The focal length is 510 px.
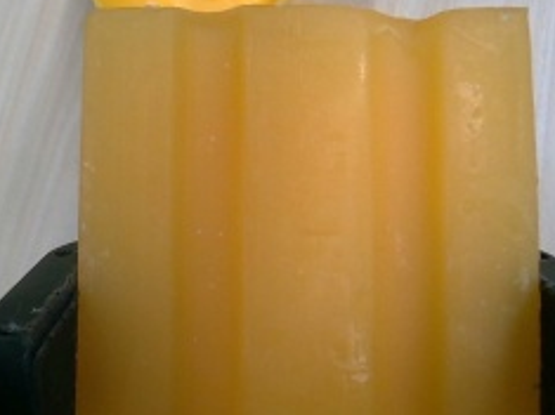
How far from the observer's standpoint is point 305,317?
7.0 centimetres

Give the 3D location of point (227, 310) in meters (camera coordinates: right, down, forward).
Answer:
(-0.007, 0.014, 0.071)

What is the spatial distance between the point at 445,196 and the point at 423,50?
2.2 cm

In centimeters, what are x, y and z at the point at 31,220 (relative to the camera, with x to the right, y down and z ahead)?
(-9.8, 0.5, 19.8)

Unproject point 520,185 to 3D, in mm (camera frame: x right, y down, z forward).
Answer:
(35, -3, 76)

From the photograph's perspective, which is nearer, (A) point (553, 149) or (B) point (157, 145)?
(B) point (157, 145)

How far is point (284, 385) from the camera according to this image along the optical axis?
0.229 feet

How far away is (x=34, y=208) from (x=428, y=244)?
0.172 meters

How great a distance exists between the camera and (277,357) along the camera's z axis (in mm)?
70

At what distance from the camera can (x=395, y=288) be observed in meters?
0.073

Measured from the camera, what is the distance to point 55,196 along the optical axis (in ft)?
0.655

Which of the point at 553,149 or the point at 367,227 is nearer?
the point at 367,227

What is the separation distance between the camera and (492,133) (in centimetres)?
7.6

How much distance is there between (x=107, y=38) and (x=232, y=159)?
2.6 centimetres

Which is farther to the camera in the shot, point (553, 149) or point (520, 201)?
point (553, 149)

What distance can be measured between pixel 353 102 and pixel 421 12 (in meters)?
0.158

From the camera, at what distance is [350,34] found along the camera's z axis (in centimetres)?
7.4

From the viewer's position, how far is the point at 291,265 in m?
0.071

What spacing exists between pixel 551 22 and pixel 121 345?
0.687ft

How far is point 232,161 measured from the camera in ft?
0.239
